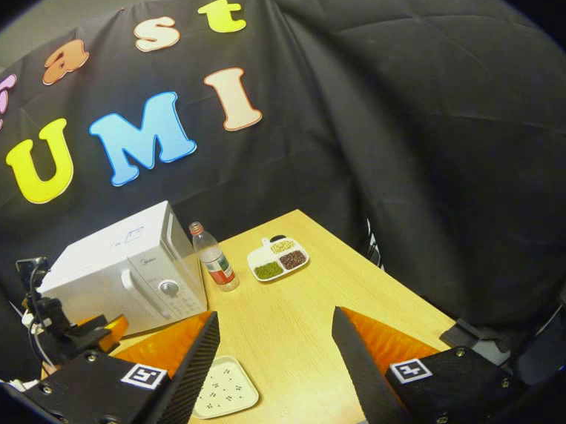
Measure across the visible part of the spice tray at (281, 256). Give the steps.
True size: about 15.4 cm
Edge pixels: (250, 268), (300, 245)
Size in pixels = sqrt((300 - 250)^2 + (268 - 245)^2) = 55 px
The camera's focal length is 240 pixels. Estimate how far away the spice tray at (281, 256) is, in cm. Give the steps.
Distance = focal length * true size / size in pixels = 240 * 15.4 / 55 = 67.2 cm
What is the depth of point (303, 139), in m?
0.896
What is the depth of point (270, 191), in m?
0.913
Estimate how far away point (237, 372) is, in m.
0.355
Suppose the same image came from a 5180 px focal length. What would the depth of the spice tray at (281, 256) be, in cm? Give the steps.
Distance = focal length * true size / size in pixels = 5180 * 15.4 / 55 = 1450.4 cm
